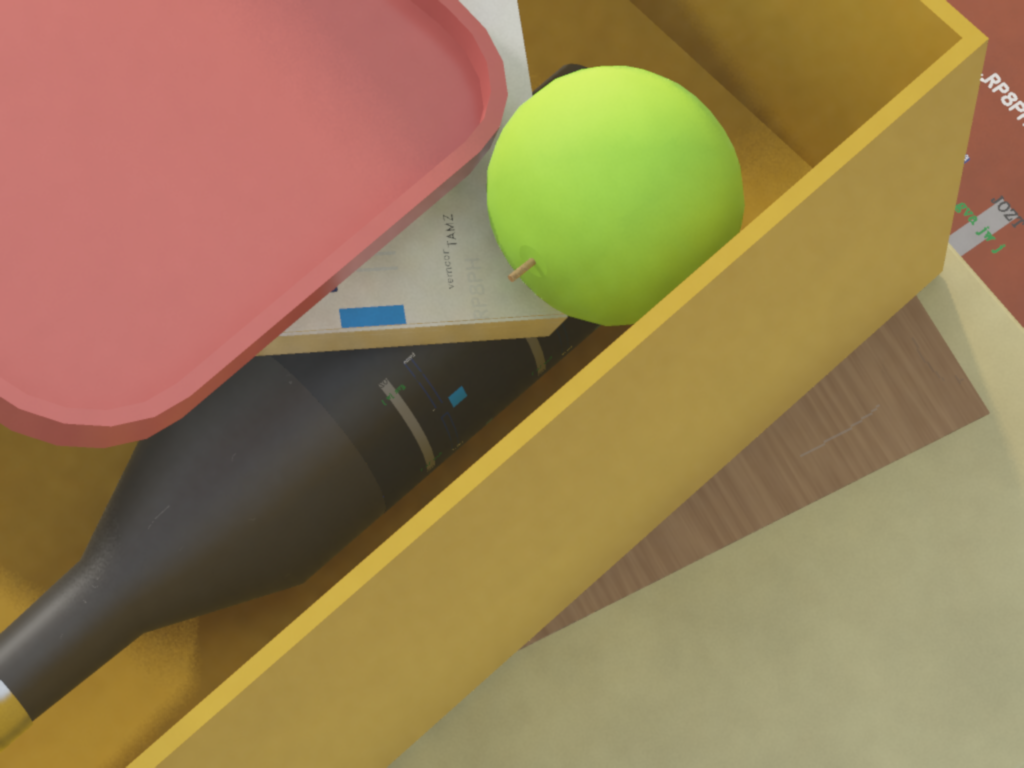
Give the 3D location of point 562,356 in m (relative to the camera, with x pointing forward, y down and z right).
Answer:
(1.283, -0.009, 0.017)

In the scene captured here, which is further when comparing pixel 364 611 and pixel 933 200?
pixel 933 200

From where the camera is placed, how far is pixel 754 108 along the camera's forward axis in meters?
1.35

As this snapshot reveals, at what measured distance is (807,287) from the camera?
1224mm

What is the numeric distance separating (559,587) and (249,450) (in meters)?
0.12

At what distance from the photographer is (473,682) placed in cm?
126.7

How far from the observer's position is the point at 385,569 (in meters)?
1.11

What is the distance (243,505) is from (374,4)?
0.17 meters

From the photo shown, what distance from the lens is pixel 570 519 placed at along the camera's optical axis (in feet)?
3.98

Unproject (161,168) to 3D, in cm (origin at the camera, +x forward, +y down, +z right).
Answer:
(117.9, -6.7, -10.9)

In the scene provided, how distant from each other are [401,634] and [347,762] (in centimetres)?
7.4

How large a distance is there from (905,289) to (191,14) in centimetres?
27.1

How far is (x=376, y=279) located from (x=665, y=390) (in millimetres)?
102

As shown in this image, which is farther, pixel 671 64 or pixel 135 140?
pixel 671 64

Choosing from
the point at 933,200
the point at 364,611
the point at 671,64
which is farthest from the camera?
the point at 671,64

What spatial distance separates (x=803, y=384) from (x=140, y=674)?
24.7 cm

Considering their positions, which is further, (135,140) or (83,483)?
(83,483)

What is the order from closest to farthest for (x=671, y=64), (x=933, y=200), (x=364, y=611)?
(x=364, y=611) < (x=933, y=200) < (x=671, y=64)

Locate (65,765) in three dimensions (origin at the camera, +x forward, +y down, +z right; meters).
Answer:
(1.262, 0.127, -0.149)

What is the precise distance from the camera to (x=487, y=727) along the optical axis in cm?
126.9

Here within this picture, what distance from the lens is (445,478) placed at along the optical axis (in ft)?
4.27

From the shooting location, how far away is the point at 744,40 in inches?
51.73

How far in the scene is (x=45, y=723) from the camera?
126.8 cm
